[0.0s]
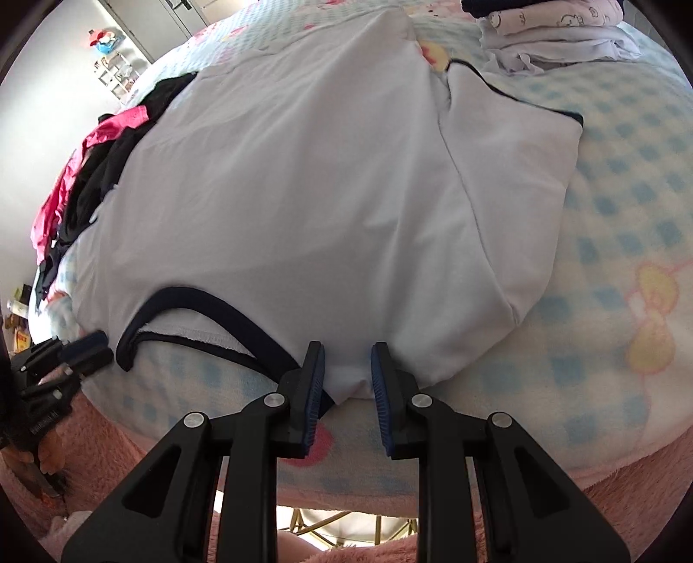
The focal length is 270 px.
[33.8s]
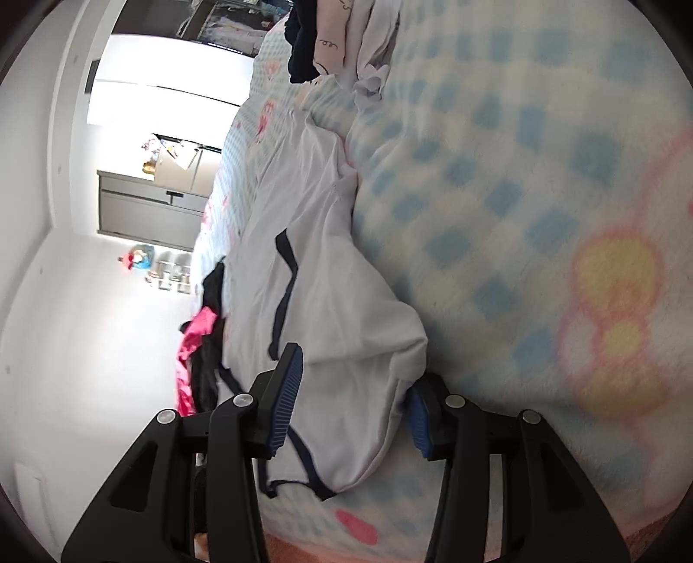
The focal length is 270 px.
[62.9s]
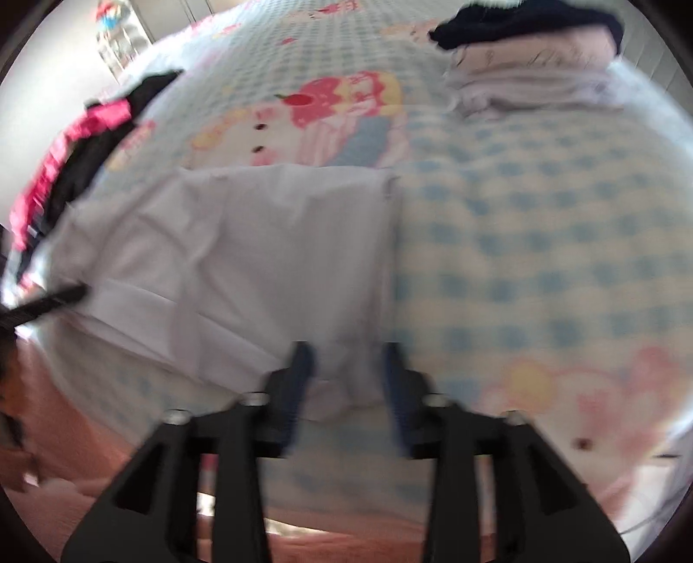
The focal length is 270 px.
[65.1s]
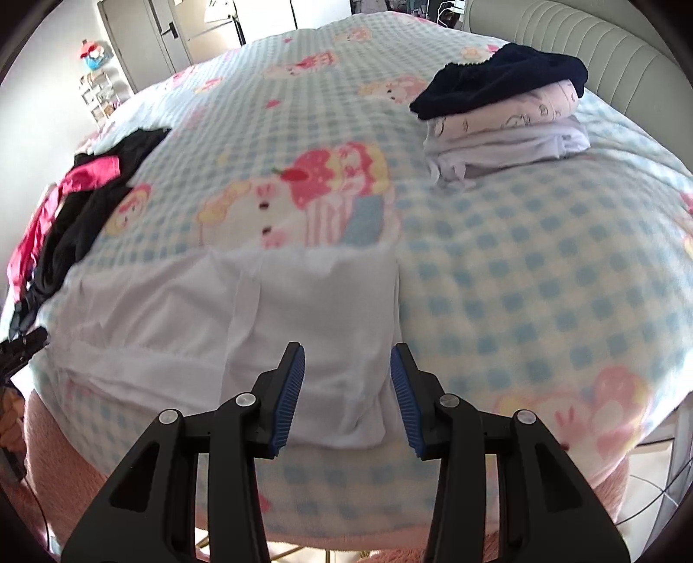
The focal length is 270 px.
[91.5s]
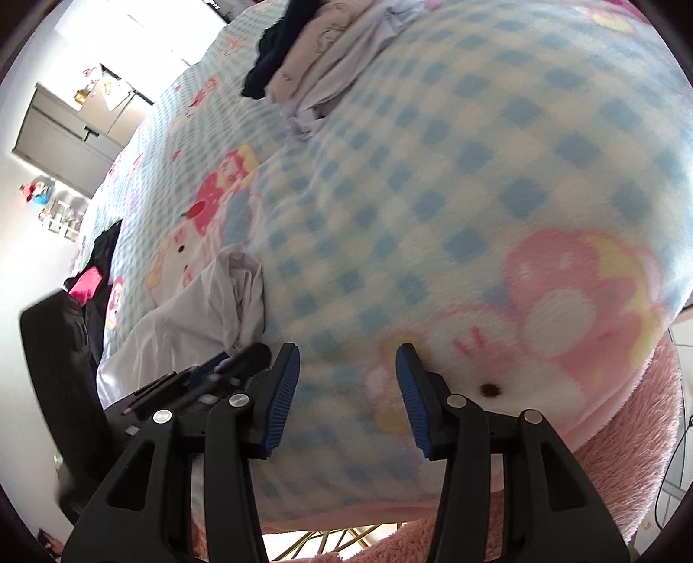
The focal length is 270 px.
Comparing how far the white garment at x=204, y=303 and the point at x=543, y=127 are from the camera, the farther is the white garment at x=204, y=303.
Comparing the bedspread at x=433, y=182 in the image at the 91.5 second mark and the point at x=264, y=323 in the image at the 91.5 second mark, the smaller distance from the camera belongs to the bedspread at x=433, y=182 in the image at the 91.5 second mark.
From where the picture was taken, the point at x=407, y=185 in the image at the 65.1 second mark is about 26.3 cm away.
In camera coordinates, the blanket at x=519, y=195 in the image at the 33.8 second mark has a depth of 7.1 cm.
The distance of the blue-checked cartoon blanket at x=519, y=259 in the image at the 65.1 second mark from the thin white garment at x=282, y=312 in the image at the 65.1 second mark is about 18.5 cm.
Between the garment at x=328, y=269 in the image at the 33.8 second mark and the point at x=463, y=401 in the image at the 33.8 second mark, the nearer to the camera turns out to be the point at x=463, y=401 in the image at the 33.8 second mark.
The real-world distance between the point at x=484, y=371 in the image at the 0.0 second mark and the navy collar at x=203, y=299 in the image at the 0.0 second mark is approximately 13.9 cm.
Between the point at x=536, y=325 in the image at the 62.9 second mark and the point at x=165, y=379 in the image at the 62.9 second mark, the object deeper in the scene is the point at x=165, y=379 in the image at the 62.9 second mark.
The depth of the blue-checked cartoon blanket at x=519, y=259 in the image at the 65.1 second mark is 17.7 cm.
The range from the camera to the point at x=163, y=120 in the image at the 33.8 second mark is 142.1 cm.
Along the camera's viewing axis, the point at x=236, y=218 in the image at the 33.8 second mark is 65.4 cm out.
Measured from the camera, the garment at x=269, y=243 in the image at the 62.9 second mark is 13.2 cm away.
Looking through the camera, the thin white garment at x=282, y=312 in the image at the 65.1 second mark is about 18.1 cm away.
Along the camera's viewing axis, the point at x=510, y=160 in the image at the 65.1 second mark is 23.3 cm out.
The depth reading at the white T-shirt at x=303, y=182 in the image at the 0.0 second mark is 12.9 cm.
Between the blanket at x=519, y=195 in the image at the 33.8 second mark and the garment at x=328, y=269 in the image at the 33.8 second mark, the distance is 10.5 cm.
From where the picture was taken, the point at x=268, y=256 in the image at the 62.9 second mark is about 13.1 cm away.
